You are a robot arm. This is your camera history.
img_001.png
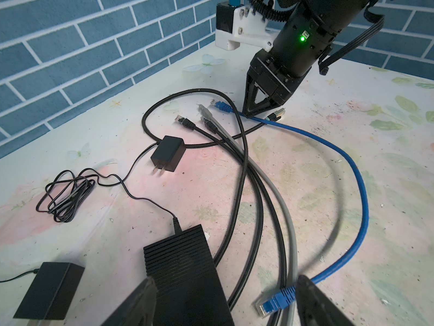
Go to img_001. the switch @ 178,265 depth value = 18.0 cm.
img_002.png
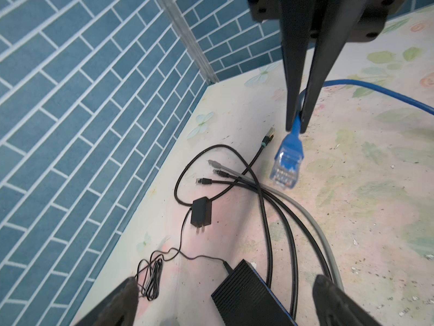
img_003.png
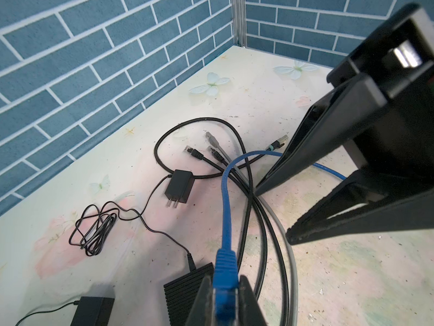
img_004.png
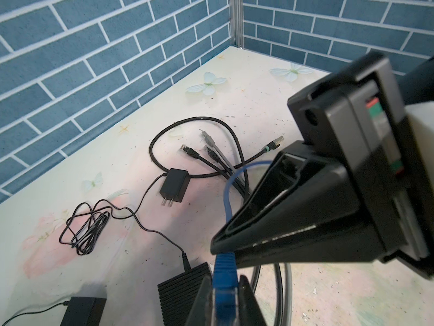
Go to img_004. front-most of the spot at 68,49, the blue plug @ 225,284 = The blue plug @ 225,284.
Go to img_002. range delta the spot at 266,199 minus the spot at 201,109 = -36.5 cm.
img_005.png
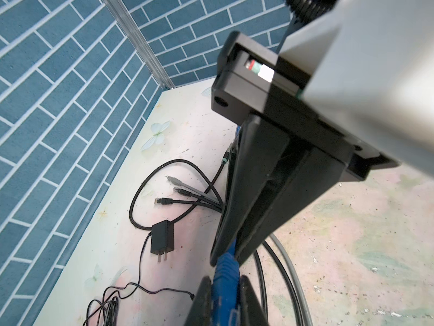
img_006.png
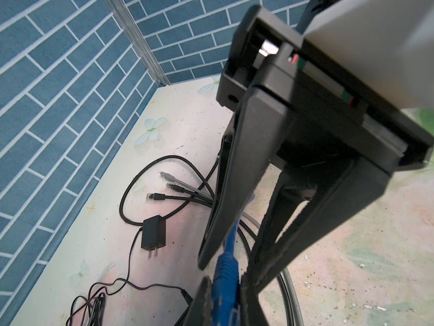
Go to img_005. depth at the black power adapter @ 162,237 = 32.4 cm.
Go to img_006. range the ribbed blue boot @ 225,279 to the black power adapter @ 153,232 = 27.1 cm.
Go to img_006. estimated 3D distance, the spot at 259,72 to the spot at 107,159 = 60.2 cm.
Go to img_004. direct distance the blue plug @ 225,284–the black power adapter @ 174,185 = 24.6 cm.
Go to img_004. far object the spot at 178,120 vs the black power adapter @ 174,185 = The spot at 178,120.
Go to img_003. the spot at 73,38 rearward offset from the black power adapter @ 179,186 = 6.6 cm.
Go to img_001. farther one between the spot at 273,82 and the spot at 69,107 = The spot at 69,107.
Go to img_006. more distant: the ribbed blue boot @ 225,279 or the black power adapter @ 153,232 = The black power adapter.
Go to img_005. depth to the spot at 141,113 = 66.8 cm.
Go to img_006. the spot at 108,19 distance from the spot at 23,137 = 39.3 cm.
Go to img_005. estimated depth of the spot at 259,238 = 9.8 cm.
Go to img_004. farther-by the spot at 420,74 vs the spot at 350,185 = 2.0 cm.
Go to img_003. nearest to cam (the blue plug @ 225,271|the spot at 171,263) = The blue plug @ 225,271.
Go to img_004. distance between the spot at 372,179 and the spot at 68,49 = 51.8 cm.
